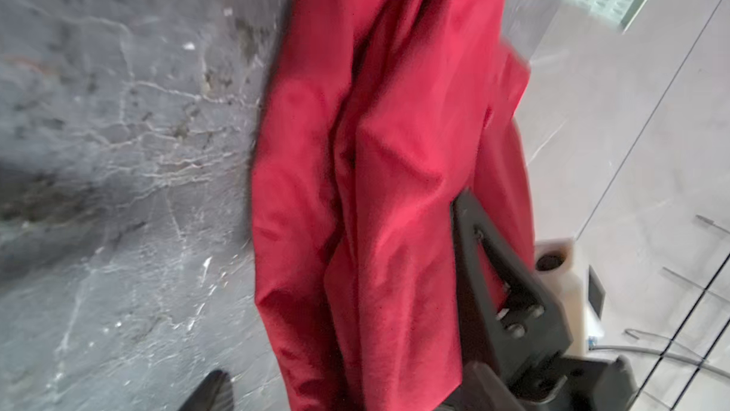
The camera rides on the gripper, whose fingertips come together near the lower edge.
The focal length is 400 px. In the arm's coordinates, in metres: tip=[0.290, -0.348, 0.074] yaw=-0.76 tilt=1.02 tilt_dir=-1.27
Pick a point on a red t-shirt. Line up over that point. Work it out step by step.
Red t-shirt: at (365, 197)
Spot straight below the gripper: (172, 255)
Offset right in the image ≈ 0.042 m
Offset up in the image ≈ 0.008 m
Image right, in the arm's axes = (cos(yaw), sin(yaw)) = (cos(-0.76), sin(-0.76)) = (0.725, -0.689)
Image up, in the arm's axes = (-sin(yaw), cos(yaw)) = (0.689, 0.725)
Move = offset right × image right + offset up × image up = 0.042 × (0.725, -0.689) + 0.008 × (0.689, 0.725) = (0.036, -0.023) m
Target = tip + move = (0.290, -0.348) + (0.036, -0.023) = (0.326, -0.371) m
Length of the move = √(0.036² + (-0.023)²) = 0.043 m
Lined up to begin with (within 0.02 m)? 0.043 ≥ 0.02, so no
